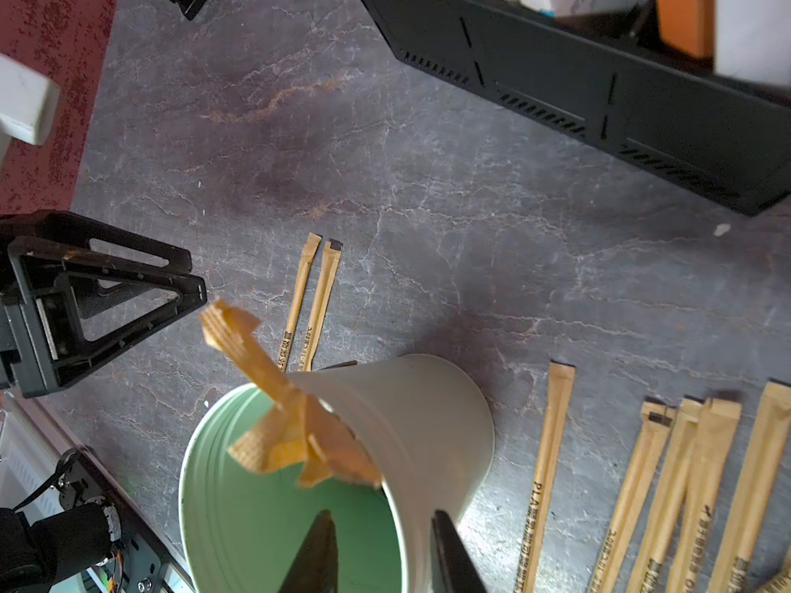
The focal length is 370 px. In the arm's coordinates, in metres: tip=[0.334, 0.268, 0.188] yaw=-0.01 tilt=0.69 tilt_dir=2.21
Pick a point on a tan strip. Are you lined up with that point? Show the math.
Tan strip: at (563, 374)
Spot straight below the gripper: (428, 497)
Error right in the picture ≈ 0.037 m
Error up in the picture ≈ 0.032 m
Picture right, in the arm's axes = (cos(yaw), sin(yaw)) = (cos(-0.01), sin(-0.01)) = (1.000, -0.010)
Picture up, in the arm's axes = (-sin(yaw), cos(yaw)) = (0.010, 1.000)
Move = error right × picture right + error up × picture up = 0.037 × (1.000, -0.010) + 0.032 × (0.010, 1.000) = (0.037, 0.032) m
New position = tip + move = (0.334, 0.268) + (0.037, 0.032) = (0.371, 0.300) m
Distance to move = √(0.037² + 0.032²) = 0.049 m
Lined up (within 0.02 m)? 0.049 ≥ 0.02, so no
